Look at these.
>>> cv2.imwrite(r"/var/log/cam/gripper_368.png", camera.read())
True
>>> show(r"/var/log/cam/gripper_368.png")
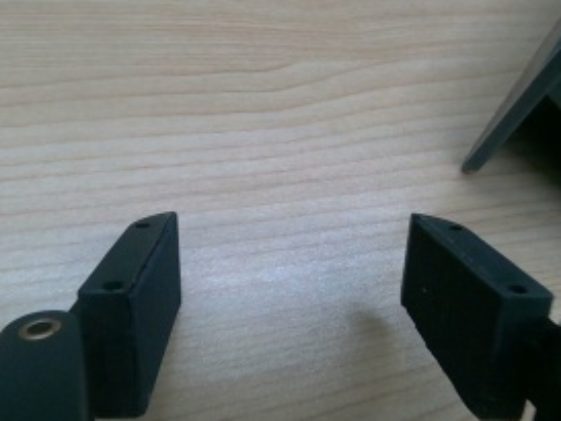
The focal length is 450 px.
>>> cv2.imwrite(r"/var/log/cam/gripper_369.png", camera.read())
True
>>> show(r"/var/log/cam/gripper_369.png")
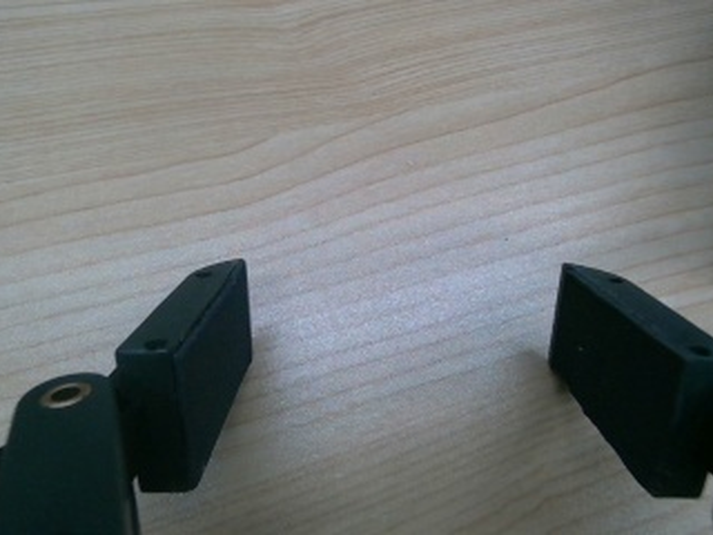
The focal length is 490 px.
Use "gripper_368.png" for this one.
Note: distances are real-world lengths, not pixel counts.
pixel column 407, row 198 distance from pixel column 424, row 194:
0.006 meters
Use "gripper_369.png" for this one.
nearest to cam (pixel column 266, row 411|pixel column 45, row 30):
pixel column 266, row 411
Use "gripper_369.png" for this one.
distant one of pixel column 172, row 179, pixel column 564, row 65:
pixel column 564, row 65
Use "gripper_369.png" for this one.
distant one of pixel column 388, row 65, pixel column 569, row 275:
pixel column 388, row 65
